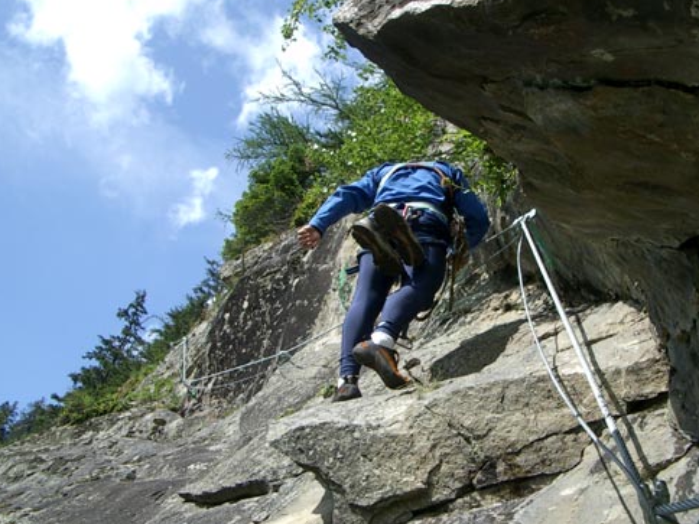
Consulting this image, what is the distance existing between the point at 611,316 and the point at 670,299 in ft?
5.36

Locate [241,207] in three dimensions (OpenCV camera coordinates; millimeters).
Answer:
(-2241, -1146, 17867)

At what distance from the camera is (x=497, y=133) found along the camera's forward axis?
2447 mm

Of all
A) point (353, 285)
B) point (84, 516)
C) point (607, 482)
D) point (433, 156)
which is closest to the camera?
point (607, 482)

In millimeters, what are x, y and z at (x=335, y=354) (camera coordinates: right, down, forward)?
(-132, 901, 8319)

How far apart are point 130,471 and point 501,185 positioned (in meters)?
4.11

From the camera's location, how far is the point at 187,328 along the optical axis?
18.0 metres

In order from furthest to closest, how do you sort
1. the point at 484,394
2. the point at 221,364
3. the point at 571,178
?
the point at 221,364, the point at 484,394, the point at 571,178

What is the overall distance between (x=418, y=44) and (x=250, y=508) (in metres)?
3.56

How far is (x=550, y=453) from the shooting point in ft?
11.9

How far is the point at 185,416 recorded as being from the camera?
10.9m

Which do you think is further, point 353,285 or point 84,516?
point 353,285

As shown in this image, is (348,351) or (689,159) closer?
(689,159)

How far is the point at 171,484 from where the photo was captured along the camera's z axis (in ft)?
21.2

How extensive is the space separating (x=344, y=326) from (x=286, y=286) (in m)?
6.32

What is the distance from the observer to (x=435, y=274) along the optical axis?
5218mm

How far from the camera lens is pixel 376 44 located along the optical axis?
7.41ft

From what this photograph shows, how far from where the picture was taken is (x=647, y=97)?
2003 mm

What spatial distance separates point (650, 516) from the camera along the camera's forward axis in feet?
8.55

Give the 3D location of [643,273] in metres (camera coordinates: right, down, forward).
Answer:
(1.07, 0.04, 3.06)

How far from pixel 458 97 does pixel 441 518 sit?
1.91 meters

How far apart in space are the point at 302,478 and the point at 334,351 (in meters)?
3.40

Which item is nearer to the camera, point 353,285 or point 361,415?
point 361,415
